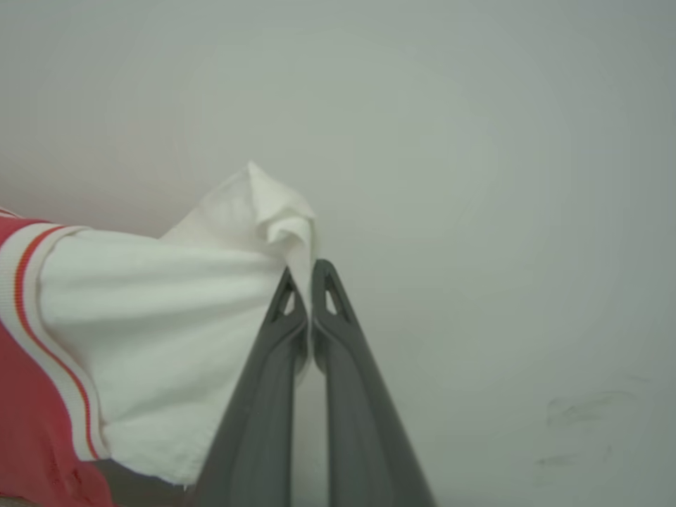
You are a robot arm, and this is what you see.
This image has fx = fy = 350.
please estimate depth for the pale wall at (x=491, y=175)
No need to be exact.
27 cm.
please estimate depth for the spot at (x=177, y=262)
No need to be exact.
14 cm.
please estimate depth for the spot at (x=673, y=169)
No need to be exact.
28 cm.
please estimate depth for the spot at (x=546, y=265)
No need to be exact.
32 cm.
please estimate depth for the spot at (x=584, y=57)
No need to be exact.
24 cm.
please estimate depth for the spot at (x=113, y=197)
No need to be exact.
26 cm.
